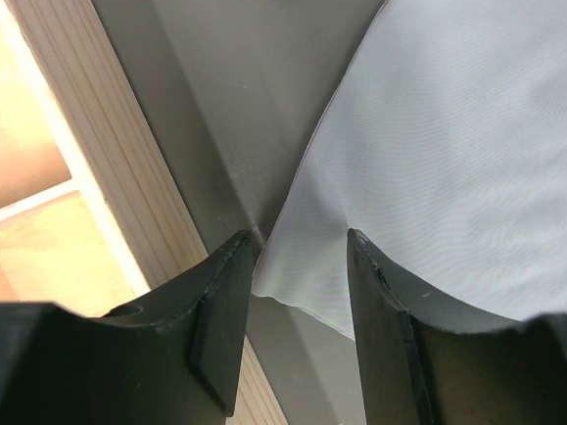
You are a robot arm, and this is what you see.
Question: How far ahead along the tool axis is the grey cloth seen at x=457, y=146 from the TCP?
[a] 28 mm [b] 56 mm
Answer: [a] 28 mm

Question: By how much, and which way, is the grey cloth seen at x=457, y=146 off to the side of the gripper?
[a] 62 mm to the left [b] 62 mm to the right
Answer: [b] 62 mm to the right

